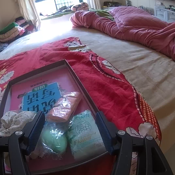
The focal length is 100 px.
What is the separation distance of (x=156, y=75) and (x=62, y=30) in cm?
102.4

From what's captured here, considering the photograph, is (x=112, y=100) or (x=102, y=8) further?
(x=102, y=8)

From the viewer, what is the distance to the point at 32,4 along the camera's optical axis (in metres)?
1.57

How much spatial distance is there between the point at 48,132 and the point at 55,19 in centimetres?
299.0

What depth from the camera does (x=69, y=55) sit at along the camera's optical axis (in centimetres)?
38.3

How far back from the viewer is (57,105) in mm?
180

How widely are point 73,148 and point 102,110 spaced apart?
0.10 m

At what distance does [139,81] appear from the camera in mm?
257

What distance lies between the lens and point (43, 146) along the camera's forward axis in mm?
115

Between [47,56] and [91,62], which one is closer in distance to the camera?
[91,62]

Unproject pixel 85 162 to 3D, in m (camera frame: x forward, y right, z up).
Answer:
(0.109, 0.002, -0.101)

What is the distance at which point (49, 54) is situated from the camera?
0.42 meters

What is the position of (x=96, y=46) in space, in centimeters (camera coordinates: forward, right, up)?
(48.0, 4.9, 20.5)

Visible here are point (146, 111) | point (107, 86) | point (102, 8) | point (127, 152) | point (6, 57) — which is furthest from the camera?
point (102, 8)

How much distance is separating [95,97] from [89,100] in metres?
0.03

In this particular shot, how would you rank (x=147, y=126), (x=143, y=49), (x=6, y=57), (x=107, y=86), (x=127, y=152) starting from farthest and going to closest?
1. (x=6, y=57)
2. (x=143, y=49)
3. (x=107, y=86)
4. (x=147, y=126)
5. (x=127, y=152)

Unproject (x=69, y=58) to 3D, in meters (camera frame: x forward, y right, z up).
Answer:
(0.378, -0.070, 0.114)

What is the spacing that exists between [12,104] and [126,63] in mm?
389

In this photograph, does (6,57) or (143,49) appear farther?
(6,57)

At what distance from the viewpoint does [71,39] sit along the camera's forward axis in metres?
0.59

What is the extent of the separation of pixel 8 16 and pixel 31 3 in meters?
0.73

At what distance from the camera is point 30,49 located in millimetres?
632

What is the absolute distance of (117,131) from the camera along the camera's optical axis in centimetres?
8.3
